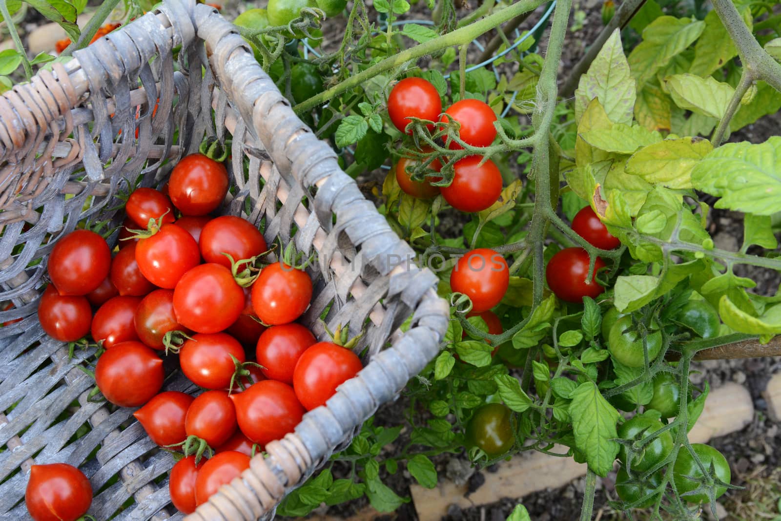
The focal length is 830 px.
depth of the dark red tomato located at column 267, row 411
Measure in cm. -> 38.6
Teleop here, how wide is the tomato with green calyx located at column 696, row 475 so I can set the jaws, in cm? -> 3.0
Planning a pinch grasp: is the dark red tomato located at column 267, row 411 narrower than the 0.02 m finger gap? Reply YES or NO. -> NO
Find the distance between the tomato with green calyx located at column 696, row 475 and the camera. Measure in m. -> 0.401
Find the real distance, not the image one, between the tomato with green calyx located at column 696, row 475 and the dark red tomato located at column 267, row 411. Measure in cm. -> 20.9
